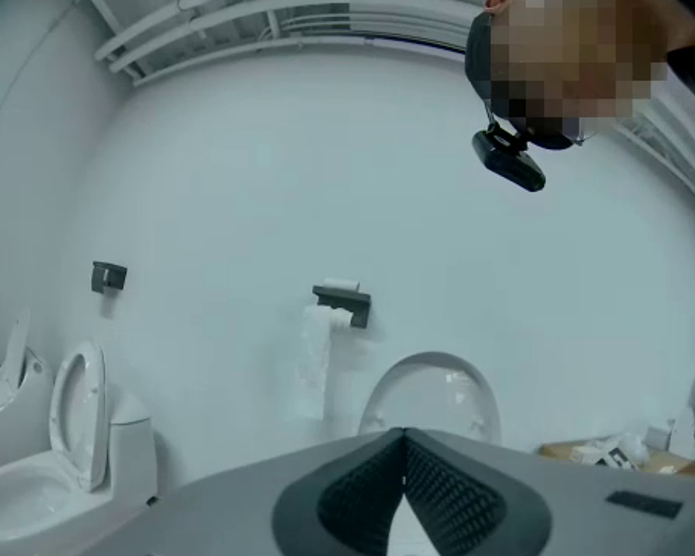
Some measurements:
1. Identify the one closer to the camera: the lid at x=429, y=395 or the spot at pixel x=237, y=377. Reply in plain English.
the lid at x=429, y=395
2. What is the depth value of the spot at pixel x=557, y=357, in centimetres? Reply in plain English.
The depth is 58.5 cm.
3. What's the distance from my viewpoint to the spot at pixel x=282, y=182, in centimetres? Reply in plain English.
About 88.2 cm from the camera.
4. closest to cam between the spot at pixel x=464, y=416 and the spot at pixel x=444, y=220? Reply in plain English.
The spot at pixel x=464, y=416, I think.
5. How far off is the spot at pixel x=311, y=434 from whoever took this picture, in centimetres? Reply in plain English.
I'd say 65.3 cm.
